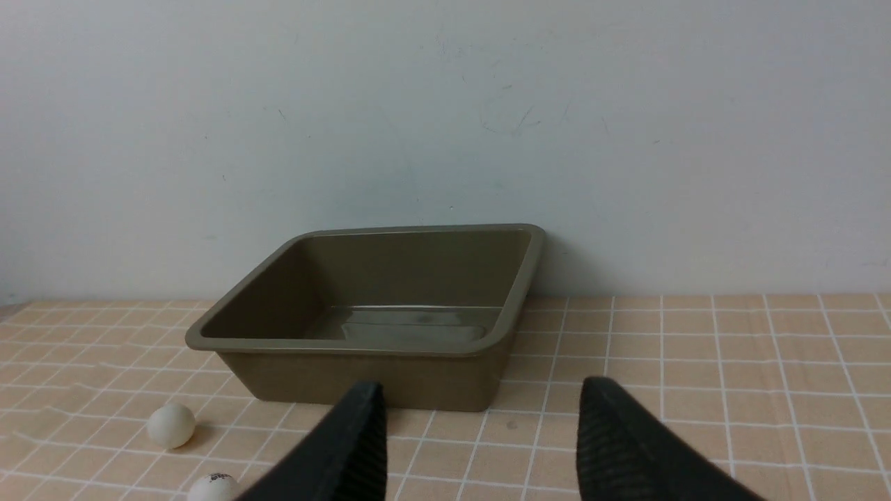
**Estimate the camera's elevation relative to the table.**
about 36.0 cm

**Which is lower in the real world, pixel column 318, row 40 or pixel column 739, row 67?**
pixel column 739, row 67

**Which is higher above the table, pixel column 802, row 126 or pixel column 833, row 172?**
pixel column 802, row 126

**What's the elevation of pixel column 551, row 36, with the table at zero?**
about 27.8 cm

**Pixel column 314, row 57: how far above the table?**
about 29.0 cm

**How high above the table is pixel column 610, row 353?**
about 0.0 cm

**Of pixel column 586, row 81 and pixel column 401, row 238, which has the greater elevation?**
pixel column 586, row 81

